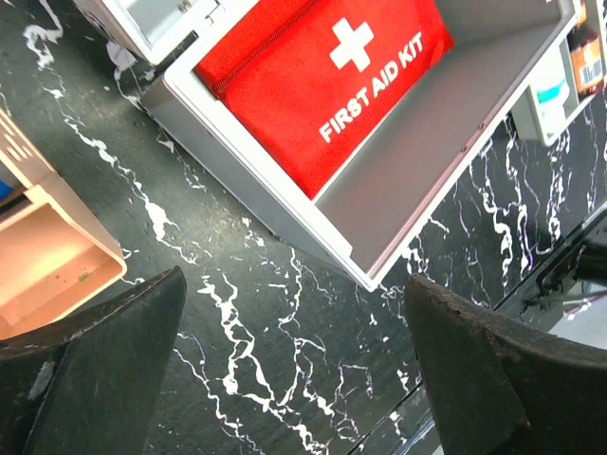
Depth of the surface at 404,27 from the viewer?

Around 28.2 centimetres.

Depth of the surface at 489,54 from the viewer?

Around 29.2 centimetres.

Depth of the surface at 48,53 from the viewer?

Around 21.9 centimetres.

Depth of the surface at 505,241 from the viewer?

Around 48.2 centimetres.

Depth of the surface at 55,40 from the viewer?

Around 21.9 centimetres.

